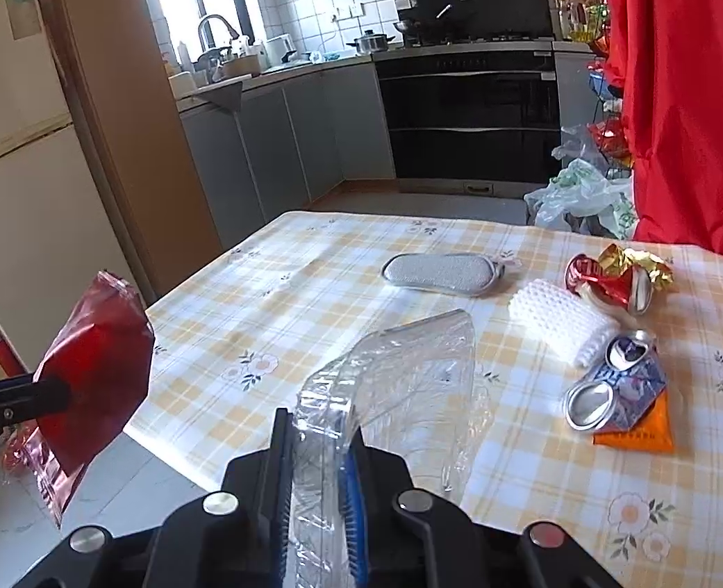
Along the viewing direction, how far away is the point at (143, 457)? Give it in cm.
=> 99.1 centimetres.
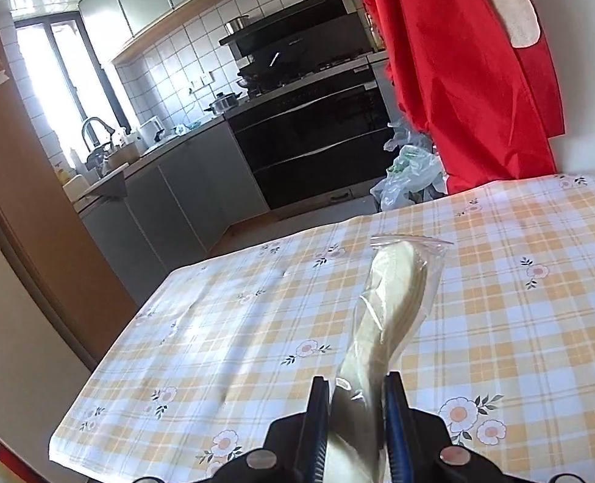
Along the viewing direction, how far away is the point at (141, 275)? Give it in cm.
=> 171.4 centimetres.
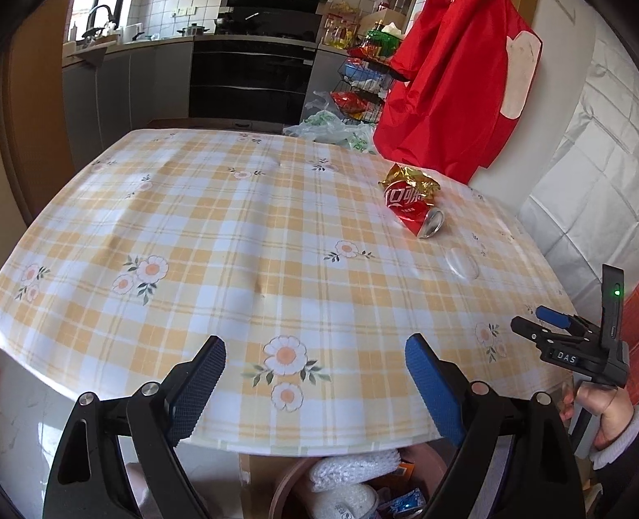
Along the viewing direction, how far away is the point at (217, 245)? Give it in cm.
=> 27.7 centimetres.
